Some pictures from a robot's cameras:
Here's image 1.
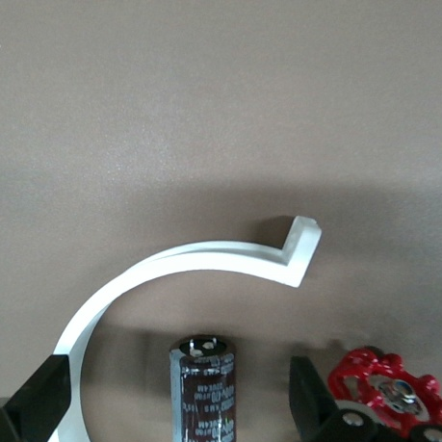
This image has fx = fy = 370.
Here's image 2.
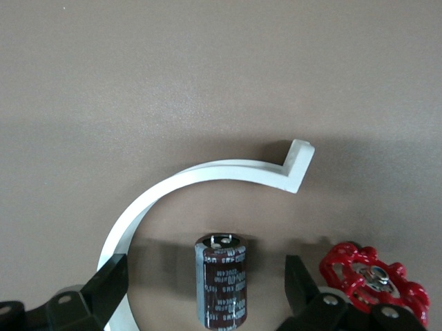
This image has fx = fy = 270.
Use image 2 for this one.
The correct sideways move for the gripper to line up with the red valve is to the right.
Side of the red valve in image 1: right.
